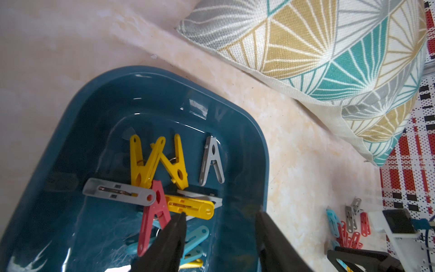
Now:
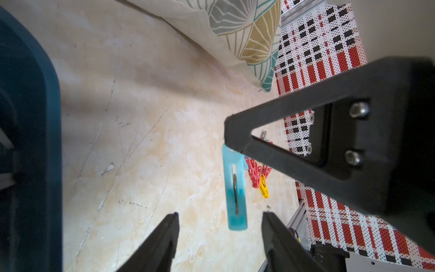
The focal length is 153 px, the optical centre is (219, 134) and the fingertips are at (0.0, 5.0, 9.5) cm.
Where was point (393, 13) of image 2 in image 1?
out of view
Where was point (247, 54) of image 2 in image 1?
[368, 134]
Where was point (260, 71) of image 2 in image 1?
[376, 148]
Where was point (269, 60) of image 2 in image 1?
[389, 141]
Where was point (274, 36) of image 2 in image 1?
[402, 121]
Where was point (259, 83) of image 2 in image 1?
[371, 157]
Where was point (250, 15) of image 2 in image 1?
[383, 110]
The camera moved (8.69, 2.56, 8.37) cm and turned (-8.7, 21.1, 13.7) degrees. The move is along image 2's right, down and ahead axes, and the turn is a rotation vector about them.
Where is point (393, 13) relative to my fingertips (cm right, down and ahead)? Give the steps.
Same point in image 1: out of view, so can't triangulate
Depth: about 7.8 cm
Right of the camera: about 8.9 cm
Down from the camera: about -5.8 cm
Offset = (right, down, depth) - fingertips = (8.9, -5.8, 7.8) - (0.0, 5.0, 9.5) = (8.9, -10.8, -1.7) cm
Between the fingers? no
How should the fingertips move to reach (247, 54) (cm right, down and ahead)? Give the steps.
Same point in image 1: (368, 134)
Lens distortion: small, but non-square pixels can throw off triangulation
Depth: about 24.1 cm
Right of the camera: about 4.4 cm
Down from the camera: about -11.8 cm
Offset = (right, down, depth) - fingertips = (4.4, -11.8, 24.1) - (0.0, 5.0, 9.5) = (4.4, -16.8, 14.6) cm
Between the fingers? no
